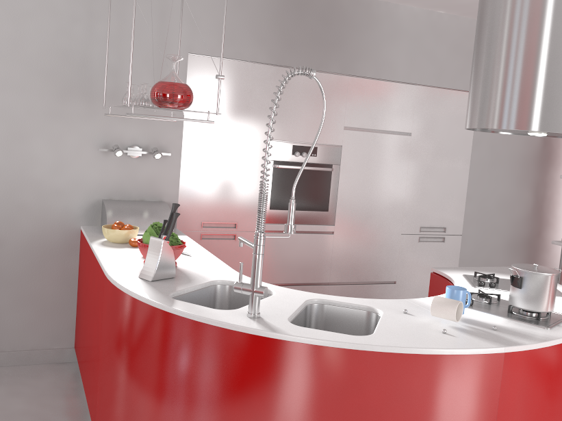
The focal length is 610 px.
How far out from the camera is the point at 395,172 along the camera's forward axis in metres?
4.69

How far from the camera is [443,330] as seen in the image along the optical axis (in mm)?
2218

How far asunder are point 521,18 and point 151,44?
2.27 metres

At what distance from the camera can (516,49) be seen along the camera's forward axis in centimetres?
252

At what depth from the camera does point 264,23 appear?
4.11 metres

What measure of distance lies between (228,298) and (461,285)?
3.88ft

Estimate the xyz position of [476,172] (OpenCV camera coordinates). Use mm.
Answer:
(1607, -311, 4993)

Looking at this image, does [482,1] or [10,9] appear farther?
[10,9]

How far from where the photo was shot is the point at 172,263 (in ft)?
8.77

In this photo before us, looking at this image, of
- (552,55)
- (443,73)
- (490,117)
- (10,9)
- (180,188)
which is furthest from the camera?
(443,73)

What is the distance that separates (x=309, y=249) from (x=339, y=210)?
14.6 inches

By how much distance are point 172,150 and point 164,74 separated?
0.49 meters

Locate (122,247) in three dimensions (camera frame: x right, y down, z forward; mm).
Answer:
(-853, 198, 3268)

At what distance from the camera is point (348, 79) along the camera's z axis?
4414 mm

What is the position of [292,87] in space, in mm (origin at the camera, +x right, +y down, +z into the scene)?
(82, -868, 4252)

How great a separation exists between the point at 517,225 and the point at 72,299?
3659 mm

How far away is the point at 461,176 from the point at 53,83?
3.17m

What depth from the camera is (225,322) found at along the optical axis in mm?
2130

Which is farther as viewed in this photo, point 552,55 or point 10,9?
point 10,9

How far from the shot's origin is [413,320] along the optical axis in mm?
2359

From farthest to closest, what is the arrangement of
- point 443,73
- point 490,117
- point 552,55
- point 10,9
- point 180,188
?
point 443,73 → point 180,188 → point 10,9 → point 490,117 → point 552,55

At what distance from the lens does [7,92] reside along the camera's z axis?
3553mm
